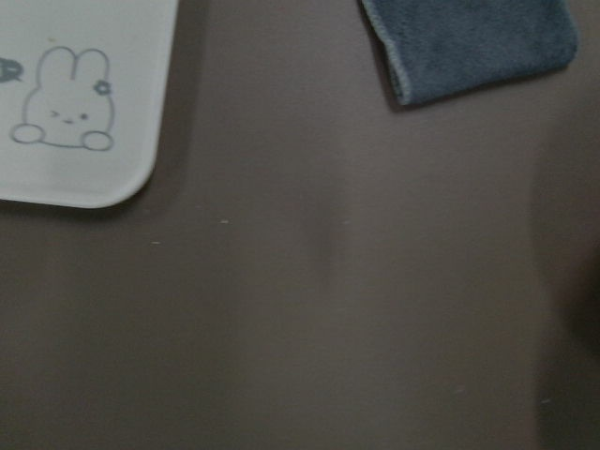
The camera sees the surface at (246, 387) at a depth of 0.26 meters.
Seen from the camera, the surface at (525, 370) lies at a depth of 0.27 meters.
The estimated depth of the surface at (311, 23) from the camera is 0.28 meters.
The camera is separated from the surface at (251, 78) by 0.27 meters.
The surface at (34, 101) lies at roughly 0.26 meters from the camera.
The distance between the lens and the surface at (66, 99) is 0.27 meters.
